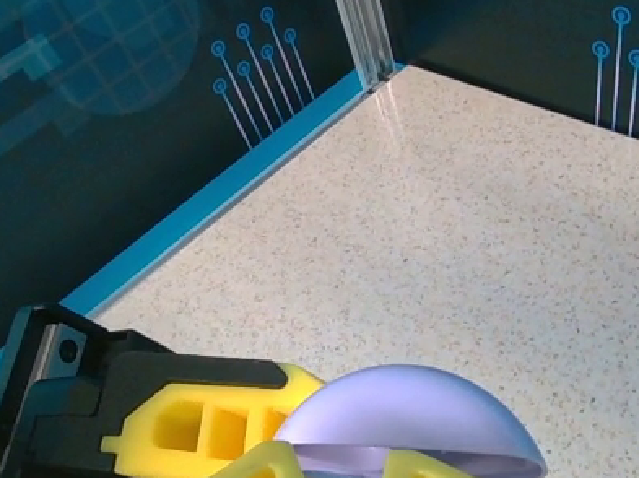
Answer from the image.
- distance camera to the spot at (342, 259): 0.629 meters
- the spot at (31, 397) / the spot at (34, 299) distance: 0.623 meters
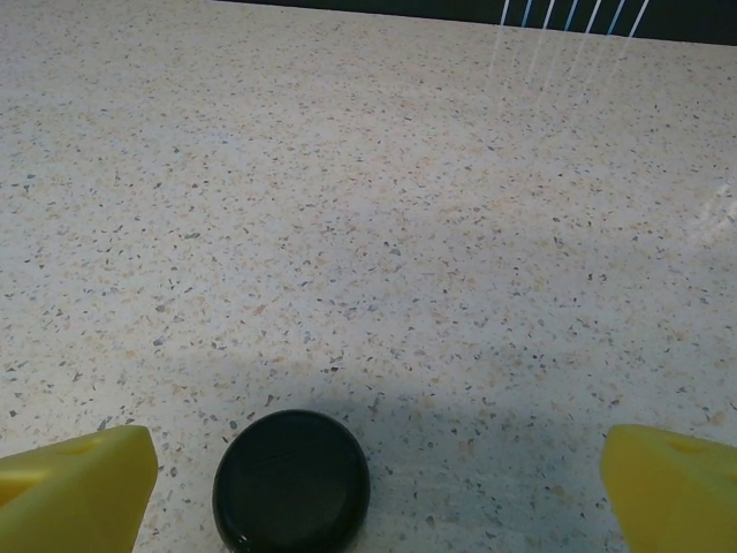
- distance camera to the spot at (160, 85): 0.311 meters
- the spot at (109, 298) / the spot at (393, 386) distance: 0.131 meters
